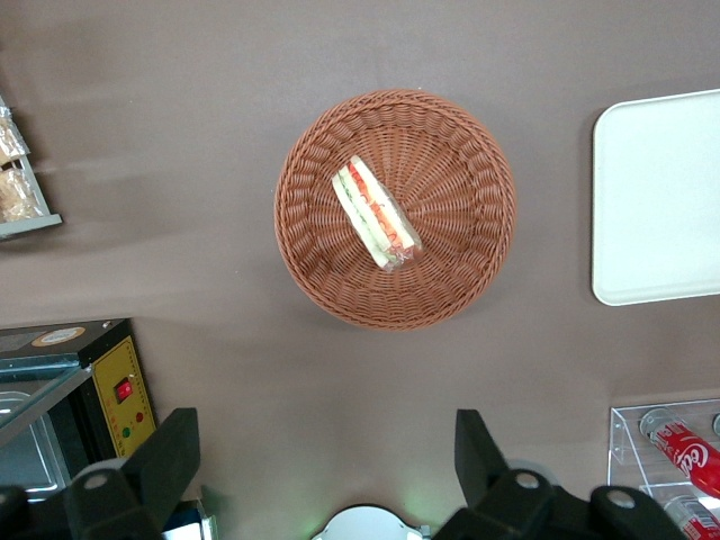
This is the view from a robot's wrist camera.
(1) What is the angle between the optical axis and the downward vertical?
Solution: roughly 15°
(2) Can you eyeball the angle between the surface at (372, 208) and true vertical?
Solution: roughly 49°
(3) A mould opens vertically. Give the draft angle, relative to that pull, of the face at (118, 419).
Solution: roughly 0°
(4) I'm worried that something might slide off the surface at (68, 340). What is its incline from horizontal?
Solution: roughly 89°
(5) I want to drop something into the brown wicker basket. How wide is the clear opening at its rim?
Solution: roughly 27 cm
